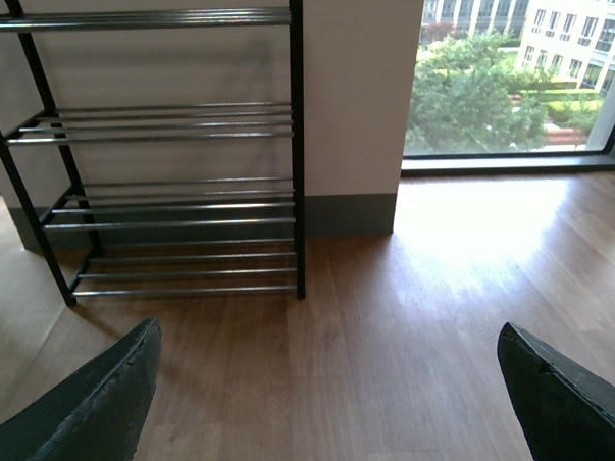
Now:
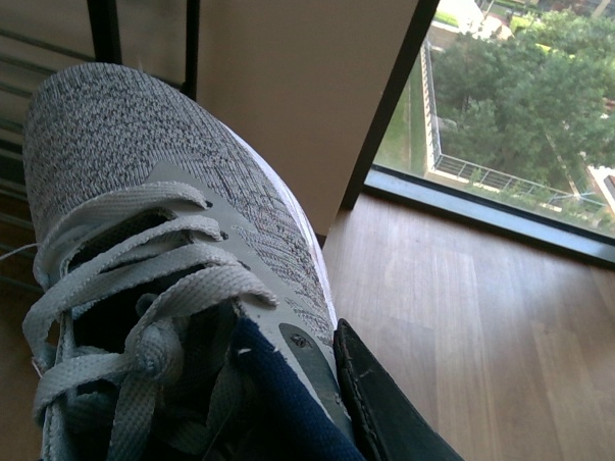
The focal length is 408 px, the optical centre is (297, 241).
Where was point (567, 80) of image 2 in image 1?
[474, 90]
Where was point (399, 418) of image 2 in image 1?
on the gripper
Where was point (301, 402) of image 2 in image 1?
on the gripper
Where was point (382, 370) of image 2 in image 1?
on the gripper
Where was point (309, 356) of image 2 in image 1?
on the gripper
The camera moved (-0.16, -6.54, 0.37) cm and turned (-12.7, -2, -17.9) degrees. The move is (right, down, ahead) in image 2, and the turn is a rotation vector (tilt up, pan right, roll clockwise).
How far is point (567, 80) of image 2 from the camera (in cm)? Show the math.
In image 1: (474, 90)
Lens distortion: small
With the camera's turn undone = (474, 90) rotated by (12.7, 2, 17.9) degrees = (568, 49)
Shift in y = 49 - 80 = -31 px
Pixels from centre = 49 - 241 = -192 px
Depth = (focal length × move down - pixels from centre × move ahead) / shift = (408 × (-6.54) - (-192) × 0.37) / (-31) = (-2668.32 - (-71.04)) / (-31) = -2597.28 / (-31) = 83.8 cm
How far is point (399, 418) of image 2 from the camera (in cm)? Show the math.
In image 1: it moves with the camera, so can't triangulate
Estimated depth ≈ 6.6 cm
